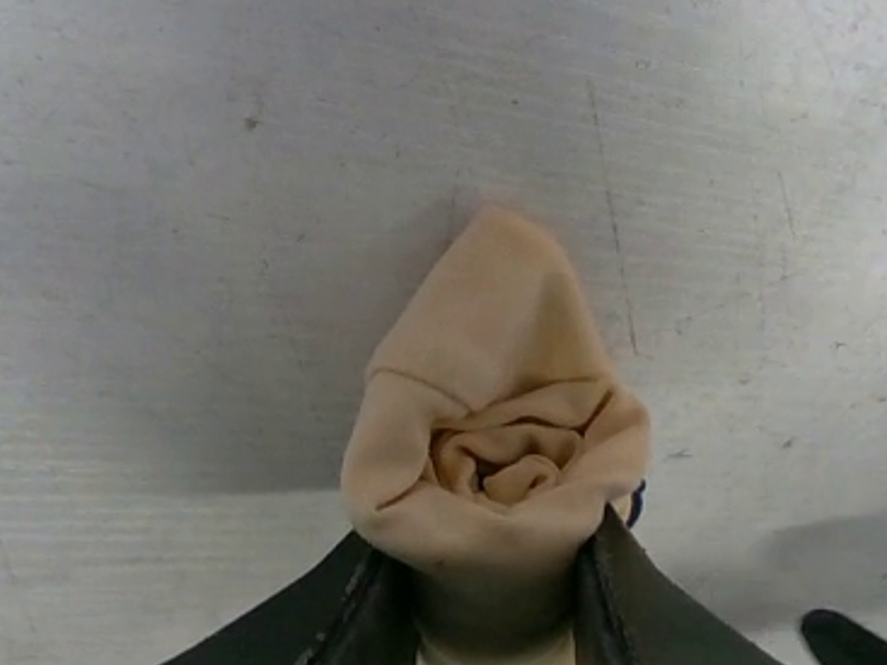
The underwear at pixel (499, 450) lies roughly 18 mm from the fingertips.
